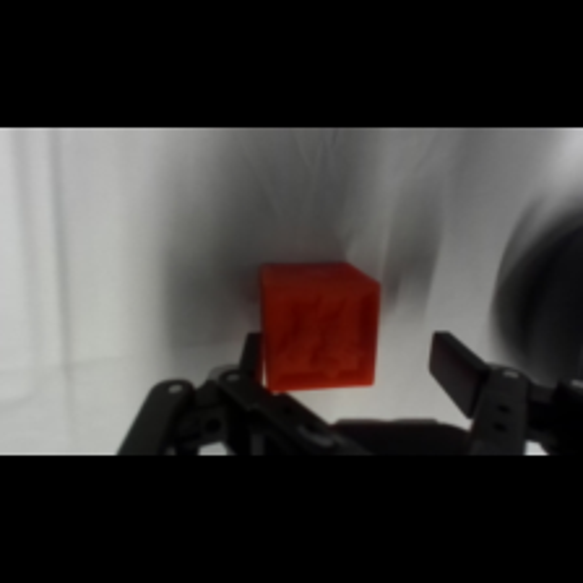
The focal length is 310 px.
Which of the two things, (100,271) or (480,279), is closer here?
(100,271)

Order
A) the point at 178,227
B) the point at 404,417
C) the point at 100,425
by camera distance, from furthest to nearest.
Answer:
1. the point at 404,417
2. the point at 100,425
3. the point at 178,227

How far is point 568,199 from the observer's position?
19.6cm

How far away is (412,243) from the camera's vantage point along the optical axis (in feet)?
0.626

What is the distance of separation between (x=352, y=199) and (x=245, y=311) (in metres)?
0.090

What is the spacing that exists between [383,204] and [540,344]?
0.441 feet

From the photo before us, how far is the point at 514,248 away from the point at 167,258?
212 mm

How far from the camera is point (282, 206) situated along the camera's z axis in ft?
0.578

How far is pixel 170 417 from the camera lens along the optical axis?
3.45 inches

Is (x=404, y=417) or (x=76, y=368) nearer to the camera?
(x=76, y=368)

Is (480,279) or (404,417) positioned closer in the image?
(480,279)

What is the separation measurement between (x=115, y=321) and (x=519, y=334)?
10.28 inches

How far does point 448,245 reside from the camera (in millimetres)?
194

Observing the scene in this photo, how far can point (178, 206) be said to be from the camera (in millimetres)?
170

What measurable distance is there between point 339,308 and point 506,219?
13.3cm

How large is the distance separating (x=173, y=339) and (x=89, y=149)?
109mm

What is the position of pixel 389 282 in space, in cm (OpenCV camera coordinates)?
(6.0, -0.8, 19.6)

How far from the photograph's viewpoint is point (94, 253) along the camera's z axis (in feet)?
0.560

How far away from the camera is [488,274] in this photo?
0.202 meters

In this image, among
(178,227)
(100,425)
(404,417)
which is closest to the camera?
(178,227)

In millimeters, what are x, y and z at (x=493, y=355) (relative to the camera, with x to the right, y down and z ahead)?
(140, 42, 219)

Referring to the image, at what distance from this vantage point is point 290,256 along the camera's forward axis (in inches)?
7.24

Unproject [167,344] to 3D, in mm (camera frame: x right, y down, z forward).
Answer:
(-75, 30, 189)
